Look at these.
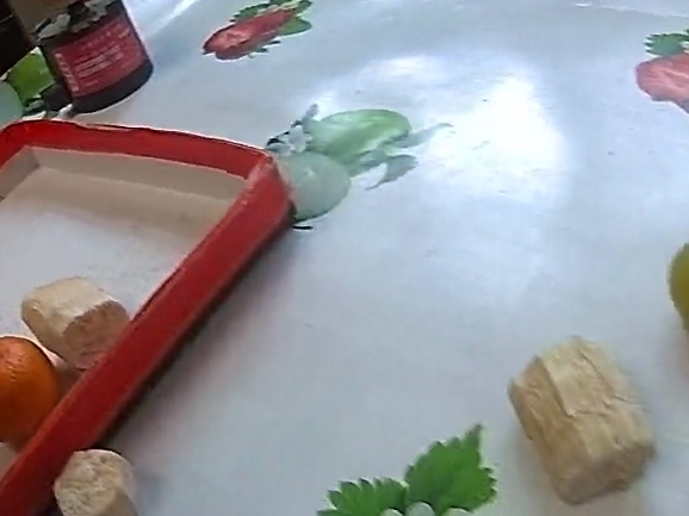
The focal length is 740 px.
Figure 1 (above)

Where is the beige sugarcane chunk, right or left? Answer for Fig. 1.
right
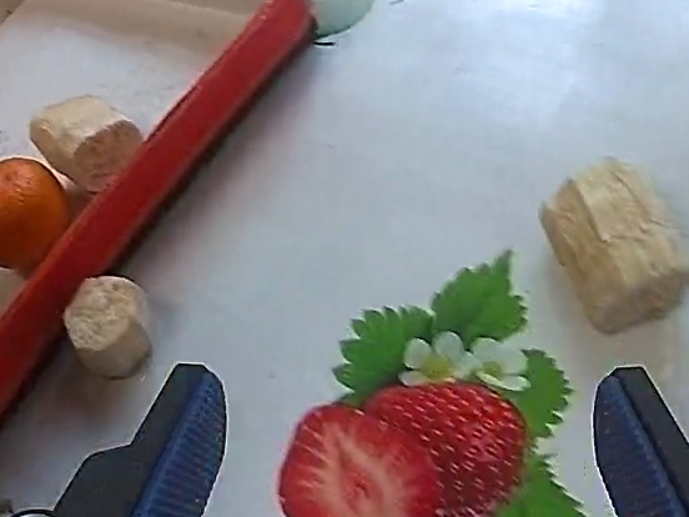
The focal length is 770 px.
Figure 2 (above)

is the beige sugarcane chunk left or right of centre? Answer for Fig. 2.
right
